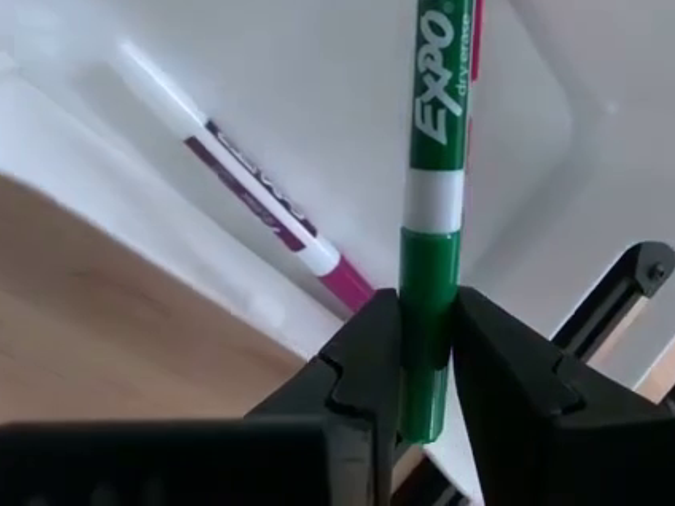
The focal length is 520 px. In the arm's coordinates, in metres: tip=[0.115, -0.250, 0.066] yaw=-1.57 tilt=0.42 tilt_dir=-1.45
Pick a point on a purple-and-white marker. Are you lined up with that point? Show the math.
Purple-and-white marker: pixel (261, 196)
Where the gripper would land: (320, 211)
Gap right in the picture ≈ -0.019 m
Gap up in the picture ≈ 0.008 m
Picture right, in the arm's axes = (cos(yaw), sin(yaw)) = (cos(-1.57), sin(-1.57)) = (0.001, -1.000)
Picture up, in the arm's axes = (-sin(yaw), cos(yaw)) = (1.000, 0.001)
Move = gap right × picture right + gap up × picture up = -0.019 × (0.001, -1.000) + 0.008 × (1.000, 0.001) = (0.008, 0.019) m
Goal = tip + move = (0.115, -0.250) + (0.008, 0.019) = (0.123, -0.231) m
Distance to move = √(0.008² + 0.019²) = 0.021 m
Lined up (within 0.02 m)? 0.021 ≥ 0.02, so no
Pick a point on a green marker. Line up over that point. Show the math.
Green marker: pixel (430, 172)
Where the gripper would land: (320, 211)
Gap right in the picture ≈ -0.006 m, after correcting for the viewing angle (in raw pixels, the point is right of the landing spot)
Gap up in the picture ≈ 0.032 m
Picture right, in the arm's axes = (cos(yaw), sin(yaw)) = (cos(-1.57), sin(-1.57)) = (0.001, -1.000)
Picture up, in the arm's axes = (-sin(yaw), cos(yaw)) = (1.000, 0.001)
Move = gap right × picture right + gap up × picture up = -0.006 × (0.001, -1.000) + 0.032 × (1.000, 0.001) = (0.032, 0.006) m
Goal = tip + move = (0.115, -0.250) + (0.032, 0.006) = (0.147, -0.244) m
Distance to move = √(0.032² + 0.006²) = 0.033 m
Lined up before the move (within 0.02 m)? 0.033 ≥ 0.02, so no
